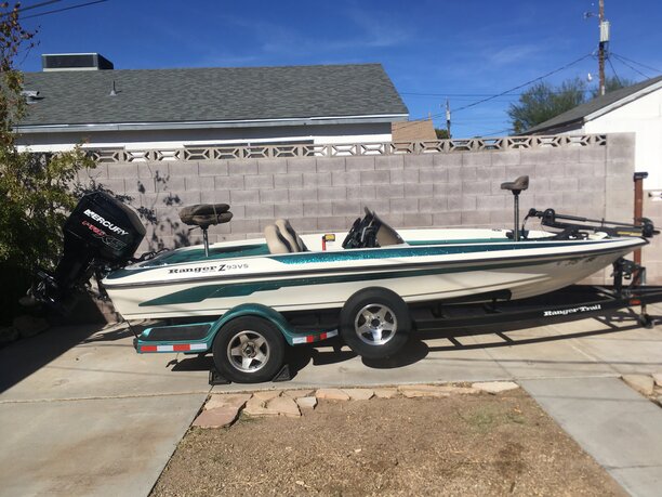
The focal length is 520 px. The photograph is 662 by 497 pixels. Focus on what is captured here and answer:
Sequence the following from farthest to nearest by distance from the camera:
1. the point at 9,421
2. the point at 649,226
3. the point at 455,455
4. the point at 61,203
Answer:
1. the point at 61,203
2. the point at 649,226
3. the point at 9,421
4. the point at 455,455

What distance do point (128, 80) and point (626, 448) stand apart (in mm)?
13625

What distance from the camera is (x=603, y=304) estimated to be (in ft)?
18.0

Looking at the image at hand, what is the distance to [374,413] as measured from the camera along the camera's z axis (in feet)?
14.0

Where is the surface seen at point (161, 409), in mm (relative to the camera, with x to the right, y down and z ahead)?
(-1468, 1398, 4508)

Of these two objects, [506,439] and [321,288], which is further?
[321,288]

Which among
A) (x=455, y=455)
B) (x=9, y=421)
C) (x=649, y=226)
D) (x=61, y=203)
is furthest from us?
(x=61, y=203)

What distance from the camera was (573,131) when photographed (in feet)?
64.4

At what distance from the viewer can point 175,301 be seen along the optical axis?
5047 mm

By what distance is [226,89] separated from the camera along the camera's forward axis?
12680 millimetres

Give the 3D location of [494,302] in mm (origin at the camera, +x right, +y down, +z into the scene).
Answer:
(1781, 588, 5648)

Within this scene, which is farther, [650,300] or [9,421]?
[650,300]

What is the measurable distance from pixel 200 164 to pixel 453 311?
4.10m

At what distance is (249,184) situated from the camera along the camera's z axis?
7.45 meters

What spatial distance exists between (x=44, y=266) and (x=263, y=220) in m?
2.89

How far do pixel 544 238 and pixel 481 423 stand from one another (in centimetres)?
282

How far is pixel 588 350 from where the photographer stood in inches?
218

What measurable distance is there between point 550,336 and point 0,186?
669cm

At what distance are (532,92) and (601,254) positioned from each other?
31899 mm

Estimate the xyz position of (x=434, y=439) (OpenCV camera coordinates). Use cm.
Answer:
(76, 139, 381)

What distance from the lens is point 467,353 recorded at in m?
5.62

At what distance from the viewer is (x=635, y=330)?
612cm

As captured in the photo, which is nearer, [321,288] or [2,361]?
[321,288]
